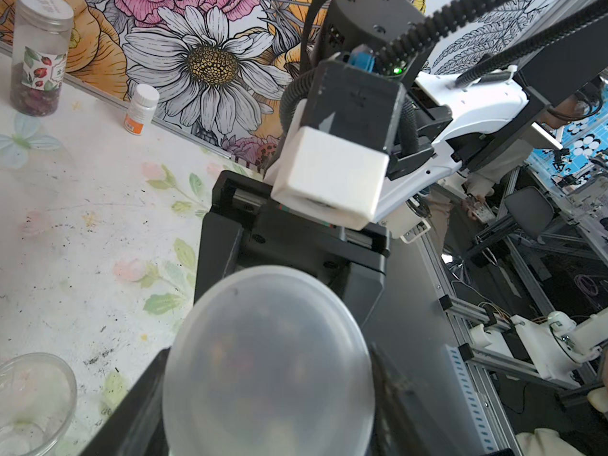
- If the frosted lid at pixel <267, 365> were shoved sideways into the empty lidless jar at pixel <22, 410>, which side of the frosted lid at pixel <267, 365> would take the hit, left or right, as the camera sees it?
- left
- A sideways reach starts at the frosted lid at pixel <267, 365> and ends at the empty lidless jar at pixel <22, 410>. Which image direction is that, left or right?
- left
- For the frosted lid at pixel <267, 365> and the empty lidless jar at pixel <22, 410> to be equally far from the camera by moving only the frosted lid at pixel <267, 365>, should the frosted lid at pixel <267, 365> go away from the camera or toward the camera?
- away from the camera
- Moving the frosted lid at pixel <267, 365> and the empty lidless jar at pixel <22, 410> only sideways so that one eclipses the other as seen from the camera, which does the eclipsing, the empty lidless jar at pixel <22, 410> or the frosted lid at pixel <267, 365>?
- the frosted lid
